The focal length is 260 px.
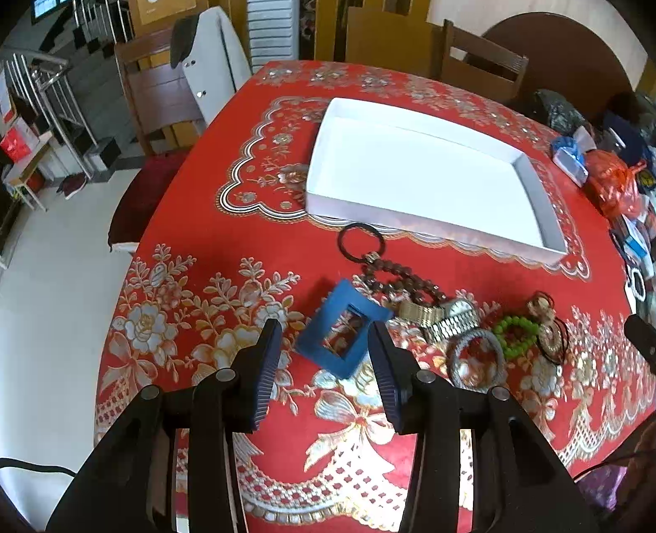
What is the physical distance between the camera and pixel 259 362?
87 mm

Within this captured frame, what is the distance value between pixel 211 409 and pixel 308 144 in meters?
0.324

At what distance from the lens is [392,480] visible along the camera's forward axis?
151 millimetres

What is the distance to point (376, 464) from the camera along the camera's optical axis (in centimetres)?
15.8

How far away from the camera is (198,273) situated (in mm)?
223

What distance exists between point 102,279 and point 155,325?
1.296 meters

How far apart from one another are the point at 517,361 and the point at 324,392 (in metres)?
0.197

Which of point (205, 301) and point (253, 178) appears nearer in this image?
point (205, 301)

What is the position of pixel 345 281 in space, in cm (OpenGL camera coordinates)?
(1.3, -1.1, -19.4)

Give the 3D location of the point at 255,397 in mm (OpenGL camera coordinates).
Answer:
(-23, -41, -71)

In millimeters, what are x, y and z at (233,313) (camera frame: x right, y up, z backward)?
(-81, -40, -209)

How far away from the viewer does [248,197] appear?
10.52 inches

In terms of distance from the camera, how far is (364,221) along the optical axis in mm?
257

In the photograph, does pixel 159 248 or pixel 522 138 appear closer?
pixel 159 248

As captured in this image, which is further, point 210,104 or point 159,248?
point 210,104

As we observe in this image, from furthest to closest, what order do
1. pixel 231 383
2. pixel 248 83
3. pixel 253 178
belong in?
pixel 248 83 > pixel 253 178 > pixel 231 383

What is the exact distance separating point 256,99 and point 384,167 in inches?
10.64

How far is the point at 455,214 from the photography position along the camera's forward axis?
0.272 m

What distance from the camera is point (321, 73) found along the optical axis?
1.467 feet

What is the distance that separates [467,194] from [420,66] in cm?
83.4

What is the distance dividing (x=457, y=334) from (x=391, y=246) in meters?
0.105

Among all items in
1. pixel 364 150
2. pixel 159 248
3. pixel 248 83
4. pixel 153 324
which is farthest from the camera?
pixel 248 83

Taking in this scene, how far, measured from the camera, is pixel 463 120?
15.78 inches
